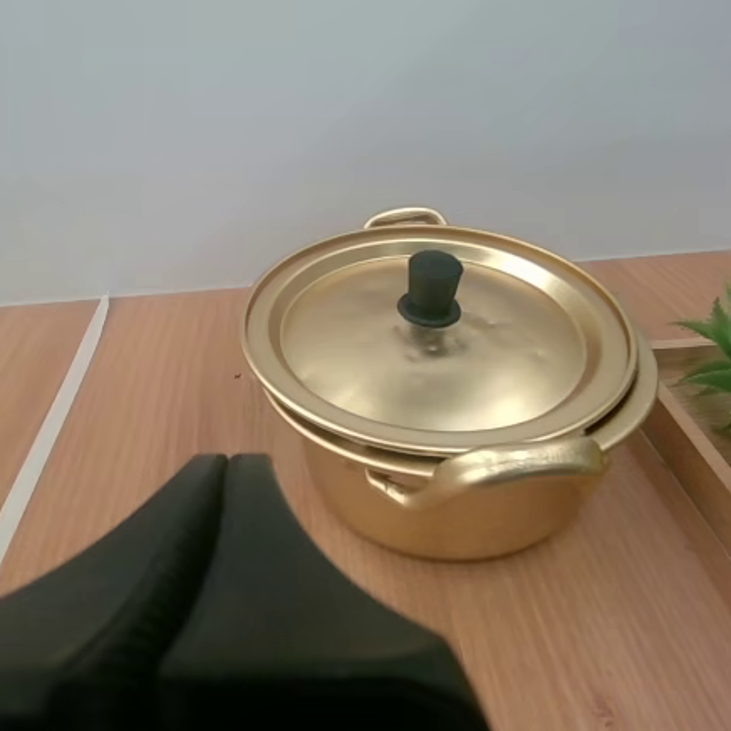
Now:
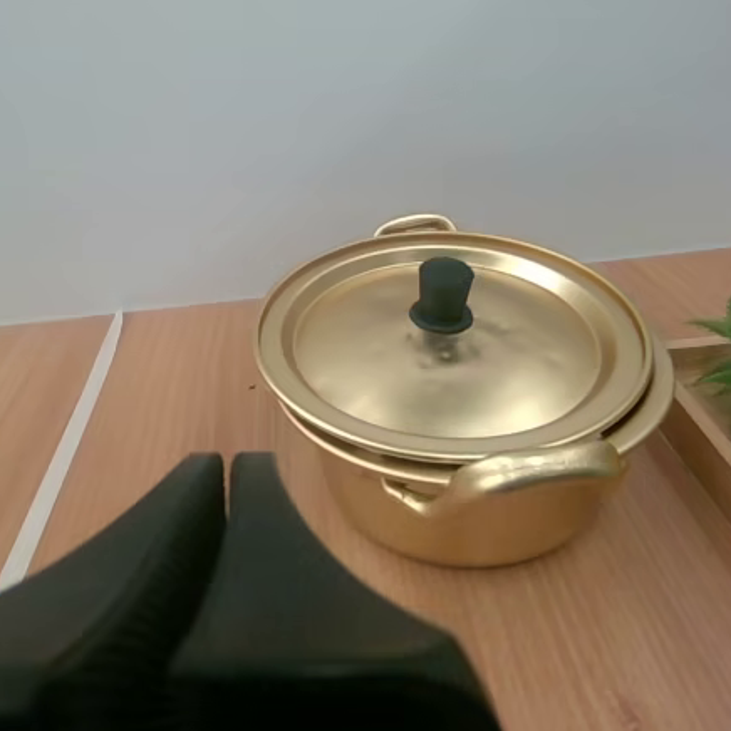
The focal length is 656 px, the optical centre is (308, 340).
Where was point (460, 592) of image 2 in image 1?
[440, 585]
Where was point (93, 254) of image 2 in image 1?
[80, 237]
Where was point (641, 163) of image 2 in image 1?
[631, 163]
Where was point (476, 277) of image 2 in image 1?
[465, 272]
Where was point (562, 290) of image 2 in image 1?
[550, 288]
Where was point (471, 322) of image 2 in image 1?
[459, 317]
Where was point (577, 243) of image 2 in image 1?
[566, 242]
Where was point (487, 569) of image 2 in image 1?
[467, 562]
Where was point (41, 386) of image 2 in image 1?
[24, 369]
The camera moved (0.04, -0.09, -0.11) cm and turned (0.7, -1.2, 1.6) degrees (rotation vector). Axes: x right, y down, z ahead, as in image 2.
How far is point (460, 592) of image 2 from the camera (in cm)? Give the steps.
In image 1: (440, 585)
Lens distortion: small
With the camera's turn undone = (440, 585) rotated by (-0.7, 1.2, -1.6) degrees = (462, 591)
Disparity in x = 462 - 460 = 2 px, too small to triangulate
Depth ~ 26.3 cm
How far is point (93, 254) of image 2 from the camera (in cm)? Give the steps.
In image 1: (80, 237)
Lens distortion: small
With the camera's turn undone = (80, 237) rotated by (-0.7, 1.2, -1.6) degrees = (93, 252)
Disparity in y = 252 - 254 = -2 px, too small to triangulate
Depth ~ 47.6 cm
